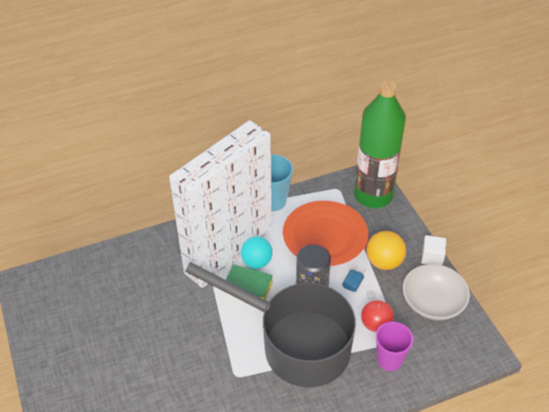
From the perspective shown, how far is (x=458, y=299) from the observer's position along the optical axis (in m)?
1.545

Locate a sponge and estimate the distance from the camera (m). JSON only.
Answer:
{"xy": [250, 280], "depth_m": 1.559}

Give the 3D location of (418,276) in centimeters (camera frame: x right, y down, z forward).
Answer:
(29.0, 14.3, 157.5)

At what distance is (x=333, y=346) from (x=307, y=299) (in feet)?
0.333

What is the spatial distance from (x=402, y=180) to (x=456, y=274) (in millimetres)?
1509

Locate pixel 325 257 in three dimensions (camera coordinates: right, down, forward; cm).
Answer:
(9.6, 9.8, 147.7)

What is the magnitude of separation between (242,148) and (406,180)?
1.707 meters

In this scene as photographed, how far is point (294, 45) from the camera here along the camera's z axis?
3.614 meters

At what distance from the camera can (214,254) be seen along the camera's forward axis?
5.072ft

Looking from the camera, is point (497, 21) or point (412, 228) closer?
point (412, 228)

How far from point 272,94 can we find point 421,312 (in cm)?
199.8

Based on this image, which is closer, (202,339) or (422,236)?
(202,339)

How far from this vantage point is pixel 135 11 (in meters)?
3.796

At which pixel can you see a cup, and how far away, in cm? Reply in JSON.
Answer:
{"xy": [394, 342], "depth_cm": 146.7}

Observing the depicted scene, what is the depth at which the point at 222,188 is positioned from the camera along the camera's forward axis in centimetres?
143.7

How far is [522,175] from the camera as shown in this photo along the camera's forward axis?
10.032 ft

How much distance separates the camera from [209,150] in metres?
1.430

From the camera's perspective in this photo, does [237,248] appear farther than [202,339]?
Yes

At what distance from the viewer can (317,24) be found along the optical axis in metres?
3.719
